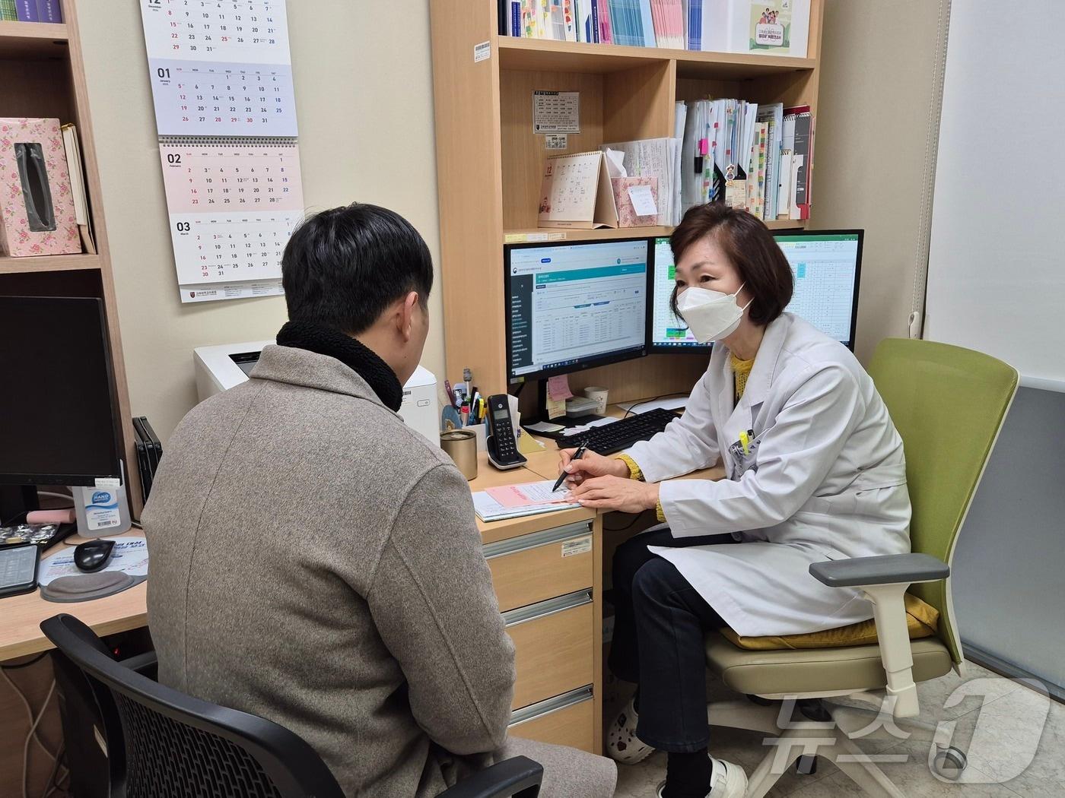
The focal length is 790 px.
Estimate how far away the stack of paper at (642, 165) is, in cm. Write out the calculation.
Edge pixels: (659, 137), (659, 224)
True size ≈ 24.8 cm
Apparent size = 224 − 137 = 87 px
Depth = focal length × true size ÷ apparent size = 790 × 24.8 ÷ 87 = 225.2 cm
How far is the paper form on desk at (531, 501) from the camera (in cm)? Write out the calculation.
Edge pixels: (474, 507), (569, 492)
True size ≈ 21.0 cm
Apparent size = √((569 − 474)² + (507 − 492)²) = 96 px
Depth = focal length × true size ÷ apparent size = 790 × 21.0 ÷ 96 = 172.8 cm
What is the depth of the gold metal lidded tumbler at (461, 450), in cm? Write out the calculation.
Edge pixels: (467, 427), (467, 481)
True size ≈ 12.6 cm
Apparent size = 481 − 427 = 54 px
Depth = focal length × true size ÷ apparent size = 790 × 12.6 ÷ 54 = 184.3 cm
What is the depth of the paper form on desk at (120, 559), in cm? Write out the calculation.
Edge pixels: (39, 564), (148, 556)
True size ≈ 20.9 cm
Apparent size = √((148 − 39)² + (564 − 556)²) = 109 px
Depth = focal length × true size ÷ apparent size = 790 × 20.9 ÷ 109 = 151.5 cm
